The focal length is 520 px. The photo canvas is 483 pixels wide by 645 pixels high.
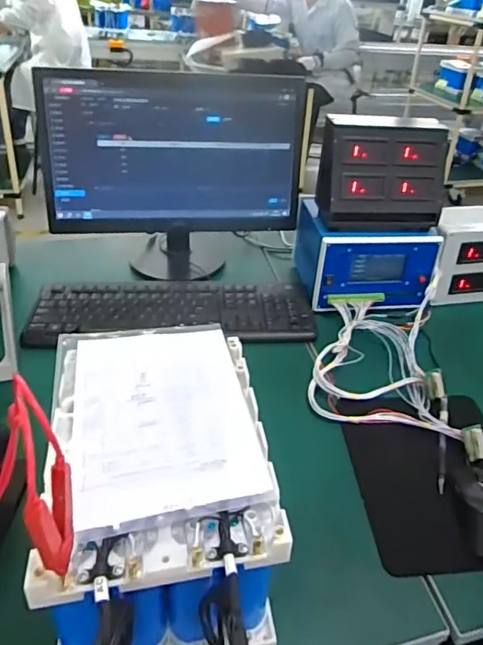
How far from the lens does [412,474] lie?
2.078 ft

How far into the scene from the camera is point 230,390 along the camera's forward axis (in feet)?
1.648

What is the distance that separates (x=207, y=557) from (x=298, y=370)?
1.288ft

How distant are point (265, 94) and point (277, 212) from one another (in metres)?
0.208

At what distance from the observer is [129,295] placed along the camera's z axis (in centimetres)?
85.5

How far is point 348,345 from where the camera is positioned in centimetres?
79.4

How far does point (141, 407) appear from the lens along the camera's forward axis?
0.479 m

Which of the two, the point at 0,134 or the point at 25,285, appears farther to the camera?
the point at 0,134

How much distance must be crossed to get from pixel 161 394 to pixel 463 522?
346 mm

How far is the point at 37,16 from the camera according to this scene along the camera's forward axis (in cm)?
236.1

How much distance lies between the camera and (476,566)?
0.537m

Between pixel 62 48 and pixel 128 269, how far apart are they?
6.859 ft

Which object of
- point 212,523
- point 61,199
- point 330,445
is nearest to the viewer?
point 212,523

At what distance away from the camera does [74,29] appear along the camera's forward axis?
2462 mm

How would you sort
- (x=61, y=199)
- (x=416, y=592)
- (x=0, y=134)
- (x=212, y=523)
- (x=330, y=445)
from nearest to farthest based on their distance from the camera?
(x=212, y=523)
(x=416, y=592)
(x=330, y=445)
(x=61, y=199)
(x=0, y=134)

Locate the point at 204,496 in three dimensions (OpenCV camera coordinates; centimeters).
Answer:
(-2.6, 12.6, 41.5)

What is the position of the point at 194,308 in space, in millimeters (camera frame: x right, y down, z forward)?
(-72, -28, 835)

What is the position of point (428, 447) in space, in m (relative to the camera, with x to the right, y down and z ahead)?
(0.233, 0.149, 0.656)

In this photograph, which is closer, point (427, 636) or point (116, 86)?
point (427, 636)

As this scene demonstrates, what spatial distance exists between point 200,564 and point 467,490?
33.4 centimetres

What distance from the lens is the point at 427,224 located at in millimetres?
832

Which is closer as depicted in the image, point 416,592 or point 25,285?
point 416,592

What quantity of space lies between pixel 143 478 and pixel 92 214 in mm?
586
